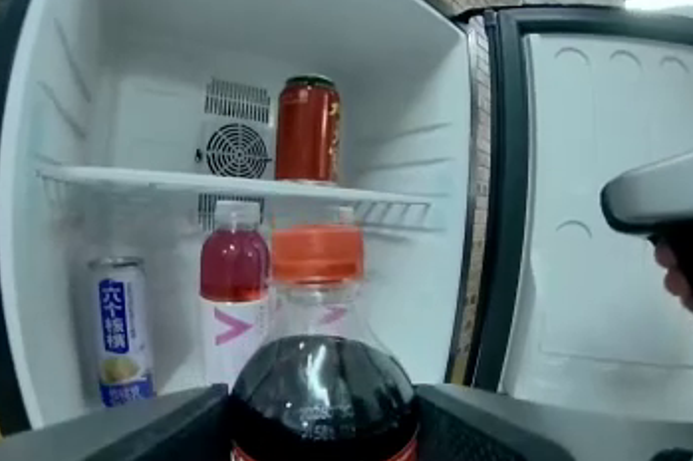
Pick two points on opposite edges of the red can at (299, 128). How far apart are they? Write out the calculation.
Physical size ≈ 6.3 cm
Edges: (276, 127), (339, 130)
Apparent size = √((339 - 276)² + (130 - 127)²) = 63 px
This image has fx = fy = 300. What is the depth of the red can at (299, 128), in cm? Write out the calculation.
Distance from the camera = focal length × physical size / apparent size = 300 × 6.3 / 63 = 30.0 cm
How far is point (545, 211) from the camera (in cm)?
25.0
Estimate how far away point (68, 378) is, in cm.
17.5
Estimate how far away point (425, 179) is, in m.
0.337
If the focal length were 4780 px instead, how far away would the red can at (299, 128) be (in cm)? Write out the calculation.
Distance from the camera = focal length × physical size / apparent size = 4780 × 6.3 / 63 = 478.0 cm
